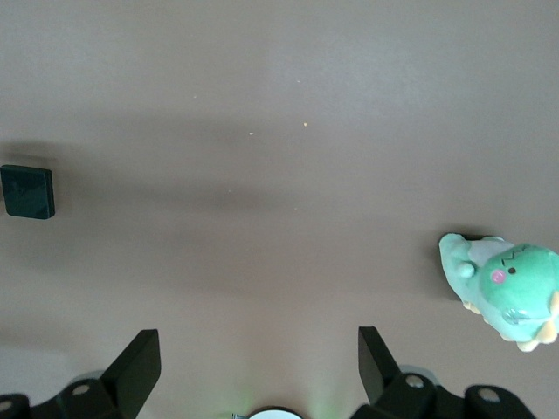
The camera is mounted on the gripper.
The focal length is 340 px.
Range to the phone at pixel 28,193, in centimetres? The camera sees the phone at pixel 28,193 at a depth of 54.3cm.
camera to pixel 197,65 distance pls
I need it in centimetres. Looking through the camera, pixel 197,65 is about 48.8cm away.
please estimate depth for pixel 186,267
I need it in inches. The camera is separated from pixel 186,267 by 23.4in.
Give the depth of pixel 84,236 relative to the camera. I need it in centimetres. In this image, the depth of pixel 84,236 is roughly 58.4cm.
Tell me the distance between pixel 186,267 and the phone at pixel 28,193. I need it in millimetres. The distance of pixel 186,267 from the phone at pixel 28,193 is about 280mm.
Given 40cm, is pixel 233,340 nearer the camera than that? No
